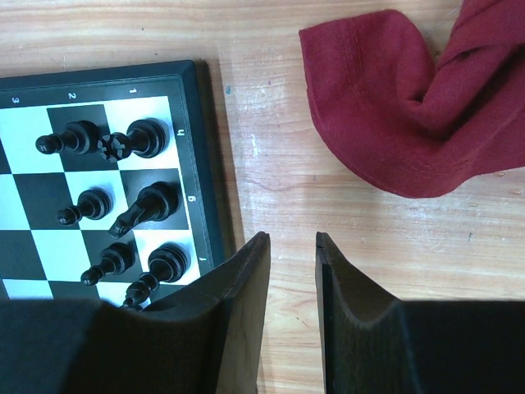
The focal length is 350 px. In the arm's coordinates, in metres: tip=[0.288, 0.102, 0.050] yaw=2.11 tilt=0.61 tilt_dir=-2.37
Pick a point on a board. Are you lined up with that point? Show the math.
Board: at (27, 254)
Going straight down, the gripper lands at: (305, 215)
Offset right in the image ≈ -0.157 m
Offset up in the image ≈ -0.026 m
Image right, in the arm's axes = (cos(yaw), sin(yaw)) = (cos(2.11), sin(2.11)) = (-0.513, 0.858)
Image up, in the arm's axes = (-sin(yaw), cos(yaw)) = (-0.858, -0.513)
Move = offset right × image right + offset up × image up = -0.157 × (-0.513, 0.858) + (-0.026) × (-0.858, -0.513) = (0.103, -0.121) m
New position = tip + move = (0.288, 0.102) + (0.103, -0.121) = (0.391, -0.019) m
Distance to move = √(0.103² + (-0.121)²) = 0.159 m
Lined up (within 0.02 m)? 0.159 ≥ 0.02, so no
